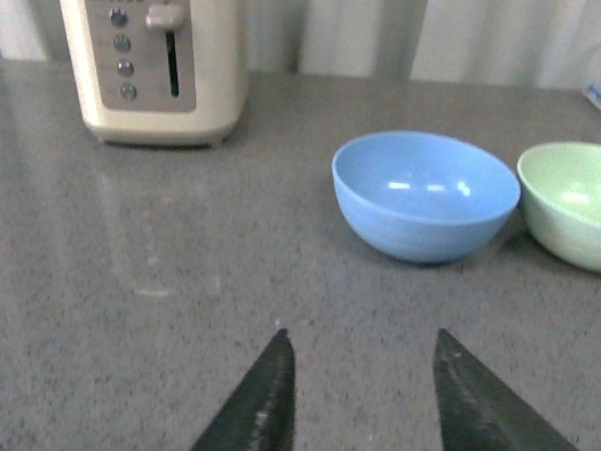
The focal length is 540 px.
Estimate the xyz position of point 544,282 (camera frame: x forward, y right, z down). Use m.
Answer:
(0.371, 0.171, 0.040)

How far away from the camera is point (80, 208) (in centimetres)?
42.5

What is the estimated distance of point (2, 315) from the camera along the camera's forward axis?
0.321 meters

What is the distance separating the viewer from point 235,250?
386mm

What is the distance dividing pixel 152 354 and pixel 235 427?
0.805 ft

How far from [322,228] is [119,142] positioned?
22.5 centimetres

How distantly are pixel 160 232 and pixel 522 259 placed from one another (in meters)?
0.271

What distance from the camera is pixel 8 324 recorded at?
1.032 feet

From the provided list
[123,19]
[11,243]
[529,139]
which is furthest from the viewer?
[529,139]

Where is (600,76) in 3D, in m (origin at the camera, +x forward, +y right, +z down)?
(0.689, 0.391, -0.195)

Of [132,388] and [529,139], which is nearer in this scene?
[132,388]

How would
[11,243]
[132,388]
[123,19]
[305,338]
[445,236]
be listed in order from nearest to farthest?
[132,388] → [305,338] → [445,236] → [11,243] → [123,19]

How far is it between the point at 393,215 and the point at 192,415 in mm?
166

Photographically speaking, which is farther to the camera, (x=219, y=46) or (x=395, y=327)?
(x=219, y=46)

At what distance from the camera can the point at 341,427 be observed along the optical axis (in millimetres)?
265

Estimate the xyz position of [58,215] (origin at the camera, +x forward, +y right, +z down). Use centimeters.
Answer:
(41.6, -18.9, -0.8)

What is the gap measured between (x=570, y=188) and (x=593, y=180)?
0.065 feet

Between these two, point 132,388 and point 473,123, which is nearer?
point 132,388

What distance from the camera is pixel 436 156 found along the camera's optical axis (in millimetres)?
439

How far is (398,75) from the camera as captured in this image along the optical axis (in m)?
0.743

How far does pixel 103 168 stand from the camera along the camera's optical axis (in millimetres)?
481

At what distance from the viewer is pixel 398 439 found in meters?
0.261

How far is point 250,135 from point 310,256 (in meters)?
0.215
